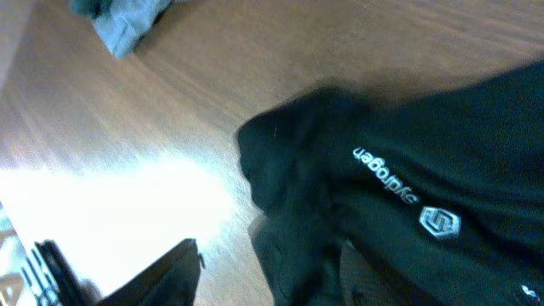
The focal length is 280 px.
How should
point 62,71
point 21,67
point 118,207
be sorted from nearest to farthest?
point 118,207 < point 62,71 < point 21,67

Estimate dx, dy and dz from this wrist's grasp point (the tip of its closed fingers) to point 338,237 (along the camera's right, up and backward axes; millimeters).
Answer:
(60, -39, -142)

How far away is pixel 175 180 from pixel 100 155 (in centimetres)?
15.6

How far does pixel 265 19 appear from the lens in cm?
29.4

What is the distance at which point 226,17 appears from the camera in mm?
318

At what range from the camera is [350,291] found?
0.285ft

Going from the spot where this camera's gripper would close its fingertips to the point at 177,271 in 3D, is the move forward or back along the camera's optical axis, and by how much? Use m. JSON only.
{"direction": "back", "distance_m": 0.022}

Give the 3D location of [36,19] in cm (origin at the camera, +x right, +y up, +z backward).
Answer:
(-46.0, 26.0, -53.9)

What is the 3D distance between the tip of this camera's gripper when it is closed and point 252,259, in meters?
0.193

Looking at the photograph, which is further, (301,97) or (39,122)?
(39,122)

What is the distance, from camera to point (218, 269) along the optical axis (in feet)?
0.955

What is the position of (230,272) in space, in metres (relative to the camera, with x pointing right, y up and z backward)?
(-0.040, -0.125, -0.284)

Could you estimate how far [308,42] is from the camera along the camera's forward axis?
0.883 feet

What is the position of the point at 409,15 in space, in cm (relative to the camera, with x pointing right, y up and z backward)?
(11.7, 11.4, -22.9)

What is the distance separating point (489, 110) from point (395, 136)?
64 mm

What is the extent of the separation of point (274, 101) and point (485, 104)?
0.569 feet

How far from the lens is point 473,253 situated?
19.2 cm

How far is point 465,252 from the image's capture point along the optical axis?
0.194 metres

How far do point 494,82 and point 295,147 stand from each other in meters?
0.156

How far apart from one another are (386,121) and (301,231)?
0.120 m

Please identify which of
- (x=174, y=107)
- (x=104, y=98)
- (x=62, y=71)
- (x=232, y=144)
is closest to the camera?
(x=232, y=144)

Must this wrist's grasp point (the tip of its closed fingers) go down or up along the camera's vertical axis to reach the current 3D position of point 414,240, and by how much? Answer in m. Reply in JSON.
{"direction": "down", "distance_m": 0.032}

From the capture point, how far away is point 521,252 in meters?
0.185

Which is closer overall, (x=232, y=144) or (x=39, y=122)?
(x=232, y=144)

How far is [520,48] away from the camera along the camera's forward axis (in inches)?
7.63

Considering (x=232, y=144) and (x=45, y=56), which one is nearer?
(x=232, y=144)

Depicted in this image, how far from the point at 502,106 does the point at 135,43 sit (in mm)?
402
